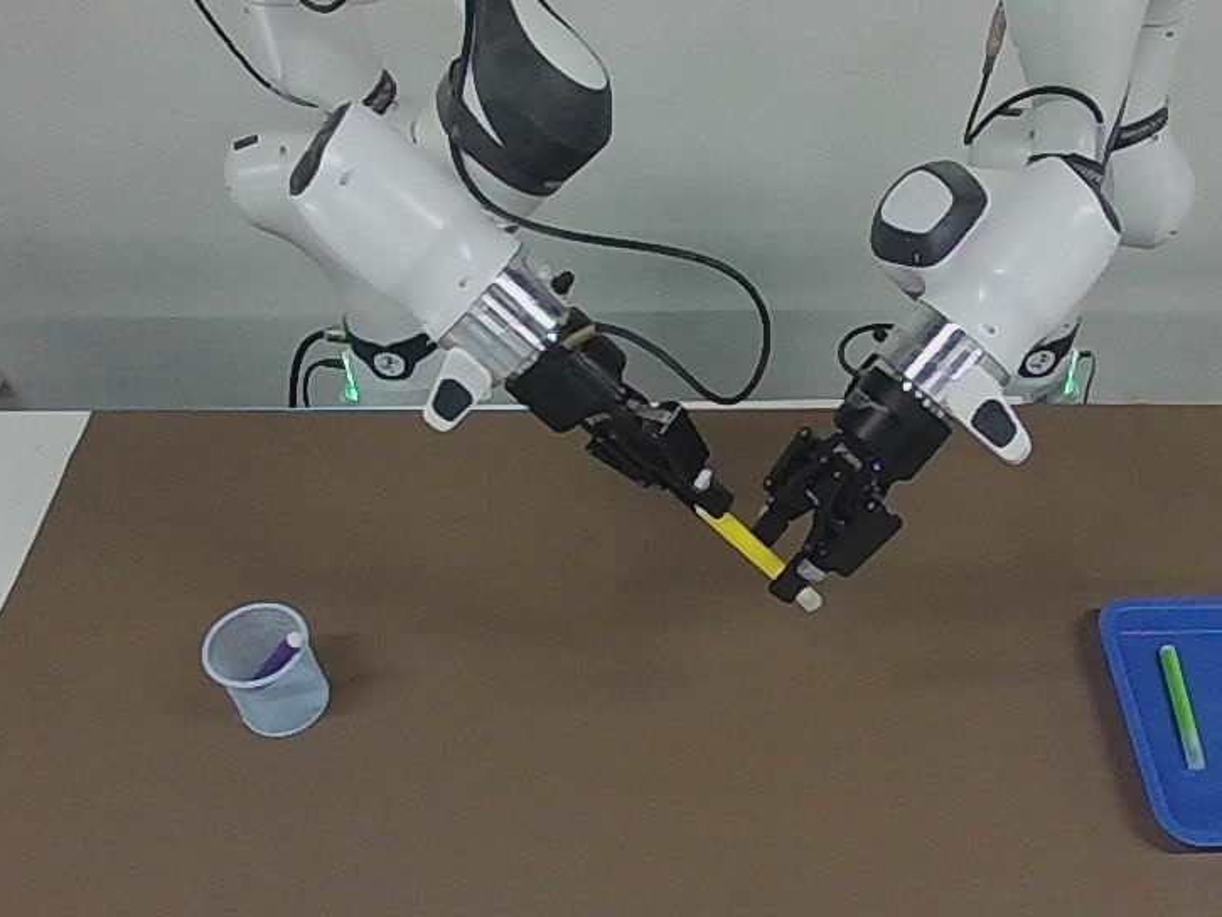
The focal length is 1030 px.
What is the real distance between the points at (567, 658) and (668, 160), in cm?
98.1
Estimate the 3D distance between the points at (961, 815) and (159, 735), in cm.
75.6
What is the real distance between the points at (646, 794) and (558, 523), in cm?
34.2
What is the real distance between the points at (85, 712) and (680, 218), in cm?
119.7
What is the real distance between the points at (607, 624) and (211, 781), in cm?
39.6
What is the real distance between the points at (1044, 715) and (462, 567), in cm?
61.7
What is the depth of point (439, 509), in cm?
114.7
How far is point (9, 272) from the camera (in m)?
1.756
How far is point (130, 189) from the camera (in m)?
1.657
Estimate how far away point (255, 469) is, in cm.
117.7
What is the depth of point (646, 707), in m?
1.010
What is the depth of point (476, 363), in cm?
67.4
